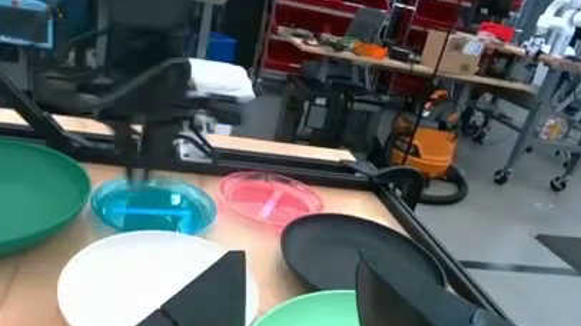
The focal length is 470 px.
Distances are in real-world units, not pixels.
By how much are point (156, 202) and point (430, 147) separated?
2948mm

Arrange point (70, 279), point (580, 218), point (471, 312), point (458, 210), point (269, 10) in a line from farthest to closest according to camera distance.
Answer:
point (269, 10) > point (580, 218) > point (458, 210) > point (70, 279) > point (471, 312)

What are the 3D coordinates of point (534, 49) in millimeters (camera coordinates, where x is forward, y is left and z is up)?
(3544, -1768, 823)

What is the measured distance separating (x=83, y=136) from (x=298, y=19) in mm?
3456

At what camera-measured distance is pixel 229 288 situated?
0.268ft

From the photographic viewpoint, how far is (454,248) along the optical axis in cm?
257.0

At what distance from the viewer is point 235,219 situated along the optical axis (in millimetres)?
601

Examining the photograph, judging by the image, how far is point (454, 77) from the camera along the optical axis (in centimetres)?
329.6

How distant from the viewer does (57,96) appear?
14.67 inches

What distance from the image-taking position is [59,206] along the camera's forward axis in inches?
20.18

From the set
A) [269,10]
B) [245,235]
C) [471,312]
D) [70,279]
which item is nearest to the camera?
[471,312]

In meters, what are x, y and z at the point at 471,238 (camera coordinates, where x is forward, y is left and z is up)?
(2.733, -1.040, -0.439)

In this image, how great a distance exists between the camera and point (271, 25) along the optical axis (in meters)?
3.874

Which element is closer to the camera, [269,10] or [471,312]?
[471,312]

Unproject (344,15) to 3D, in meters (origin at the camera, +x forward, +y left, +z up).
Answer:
(3.910, -0.429, 1.214)

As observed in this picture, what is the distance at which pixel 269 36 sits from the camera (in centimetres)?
380.2

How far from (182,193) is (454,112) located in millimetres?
3063

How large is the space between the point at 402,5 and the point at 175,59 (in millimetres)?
4110

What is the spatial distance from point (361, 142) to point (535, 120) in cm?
149.6

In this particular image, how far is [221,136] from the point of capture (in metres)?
0.863

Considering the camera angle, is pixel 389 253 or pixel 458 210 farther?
pixel 458 210

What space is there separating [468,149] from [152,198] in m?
4.230

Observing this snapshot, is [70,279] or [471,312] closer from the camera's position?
[471,312]
